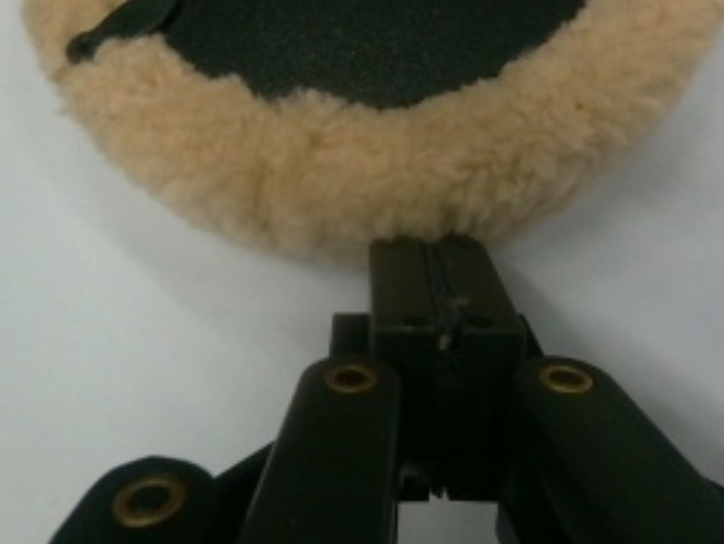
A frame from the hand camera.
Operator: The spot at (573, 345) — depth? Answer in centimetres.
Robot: 11.1 centimetres
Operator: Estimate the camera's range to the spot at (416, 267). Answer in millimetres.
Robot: 90 millimetres
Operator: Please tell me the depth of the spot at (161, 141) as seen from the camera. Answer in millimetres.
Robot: 106 millimetres
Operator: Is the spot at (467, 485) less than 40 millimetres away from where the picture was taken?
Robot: Nope
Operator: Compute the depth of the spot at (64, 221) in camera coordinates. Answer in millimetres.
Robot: 123 millimetres
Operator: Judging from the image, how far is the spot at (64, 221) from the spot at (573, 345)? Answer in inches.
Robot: 3.9 inches
